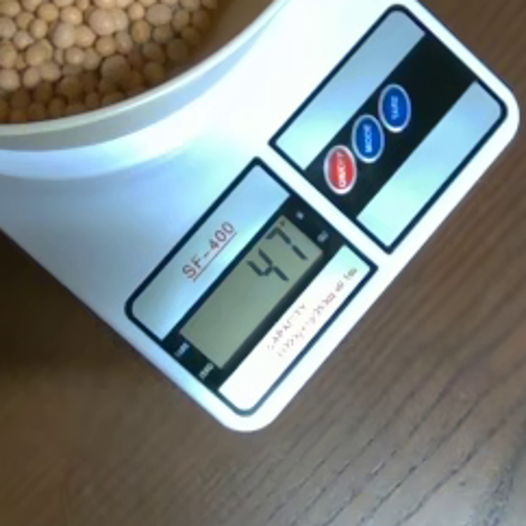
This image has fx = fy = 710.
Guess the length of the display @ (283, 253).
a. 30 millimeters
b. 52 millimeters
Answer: b
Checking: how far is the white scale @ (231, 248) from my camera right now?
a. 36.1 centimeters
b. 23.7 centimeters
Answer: b
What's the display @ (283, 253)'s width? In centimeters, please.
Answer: 1.8 centimeters
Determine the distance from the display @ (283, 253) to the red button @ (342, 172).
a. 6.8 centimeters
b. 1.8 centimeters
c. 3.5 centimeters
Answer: c
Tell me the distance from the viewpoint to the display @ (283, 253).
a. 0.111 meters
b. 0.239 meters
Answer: b
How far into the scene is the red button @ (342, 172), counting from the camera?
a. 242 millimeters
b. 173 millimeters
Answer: a
